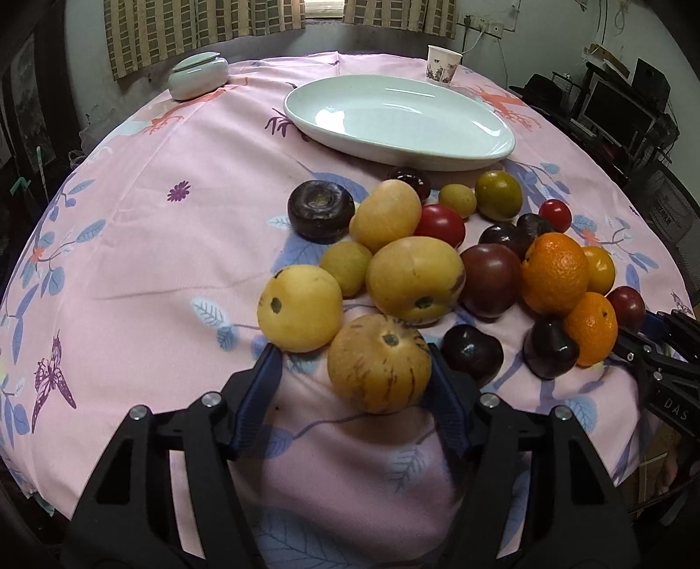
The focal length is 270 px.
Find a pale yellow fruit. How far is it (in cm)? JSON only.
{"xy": [300, 307], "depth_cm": 10.2}
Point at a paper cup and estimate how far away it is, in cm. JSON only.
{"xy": [443, 62], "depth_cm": 37.7}
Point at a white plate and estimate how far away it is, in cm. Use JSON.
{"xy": [394, 121], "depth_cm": 26.8}
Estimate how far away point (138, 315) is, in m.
0.12
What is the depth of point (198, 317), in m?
0.13
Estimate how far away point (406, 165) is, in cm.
19.4
